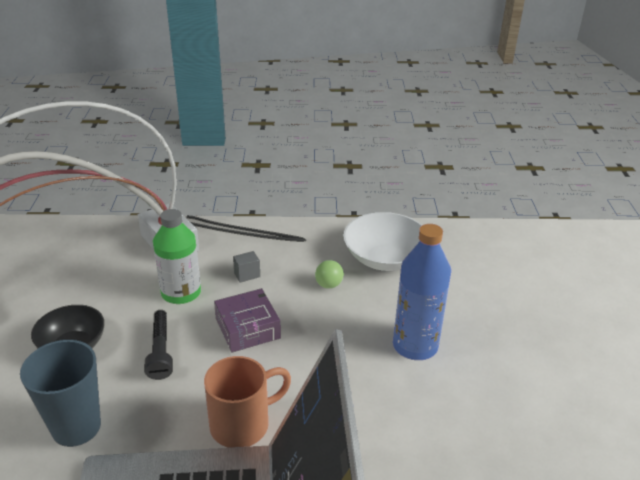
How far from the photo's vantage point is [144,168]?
2760mm

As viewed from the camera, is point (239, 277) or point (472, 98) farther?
point (472, 98)

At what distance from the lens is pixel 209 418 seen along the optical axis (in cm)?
84.1

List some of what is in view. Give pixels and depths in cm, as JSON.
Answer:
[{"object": "bottle", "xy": [422, 296], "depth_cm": 90.2}, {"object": "bowl", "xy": [69, 325], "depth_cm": 100.2}]

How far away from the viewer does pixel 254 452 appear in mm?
828

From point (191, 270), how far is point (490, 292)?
18.40 inches

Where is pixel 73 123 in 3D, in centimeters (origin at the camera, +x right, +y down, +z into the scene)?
(-109.3, -51.7, 306.4)

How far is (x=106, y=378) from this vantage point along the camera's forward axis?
0.93 m

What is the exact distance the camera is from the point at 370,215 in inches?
46.82

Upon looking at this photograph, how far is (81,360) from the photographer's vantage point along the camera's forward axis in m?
0.85

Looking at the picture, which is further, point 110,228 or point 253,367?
point 110,228

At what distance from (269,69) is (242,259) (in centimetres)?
267.2

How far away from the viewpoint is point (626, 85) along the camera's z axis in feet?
11.52

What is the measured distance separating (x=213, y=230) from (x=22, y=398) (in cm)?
43.4

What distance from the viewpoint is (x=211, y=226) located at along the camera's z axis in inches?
47.82

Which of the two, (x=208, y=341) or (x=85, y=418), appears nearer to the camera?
(x=85, y=418)

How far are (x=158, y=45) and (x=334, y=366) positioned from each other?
3.15m

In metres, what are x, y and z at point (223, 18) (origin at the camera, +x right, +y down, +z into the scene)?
(-0.492, -1.128, 3.519)
